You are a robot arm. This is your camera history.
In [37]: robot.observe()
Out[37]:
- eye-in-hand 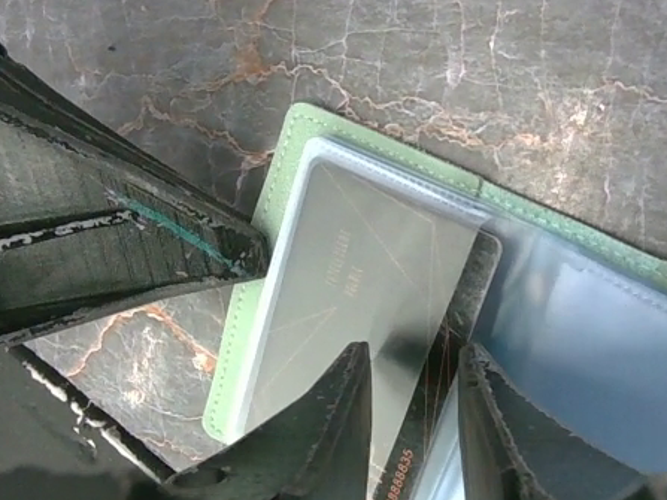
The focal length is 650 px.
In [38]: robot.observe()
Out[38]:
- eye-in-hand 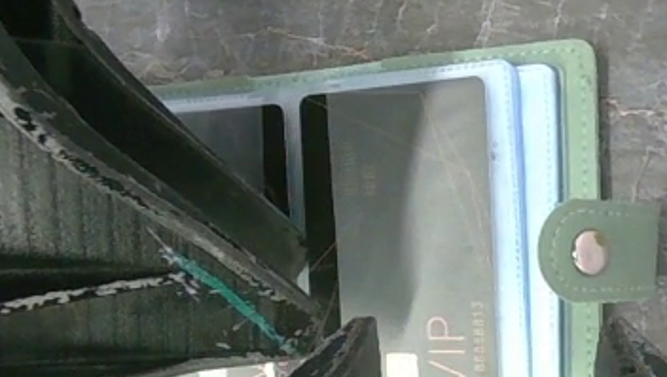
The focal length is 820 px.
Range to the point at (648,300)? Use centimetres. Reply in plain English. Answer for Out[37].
It's roughly 12.0 centimeters from the lens.
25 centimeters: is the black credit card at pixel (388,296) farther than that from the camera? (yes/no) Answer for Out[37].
No.
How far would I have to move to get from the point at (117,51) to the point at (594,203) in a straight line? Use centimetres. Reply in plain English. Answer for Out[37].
Somewhere around 16.4 centimeters.
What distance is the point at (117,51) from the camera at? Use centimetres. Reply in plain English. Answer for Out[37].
22.4 centimeters or so.
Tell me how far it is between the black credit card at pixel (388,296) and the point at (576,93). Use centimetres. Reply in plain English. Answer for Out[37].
It comes to 6.3 centimeters.
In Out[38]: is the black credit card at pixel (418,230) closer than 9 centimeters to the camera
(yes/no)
No.
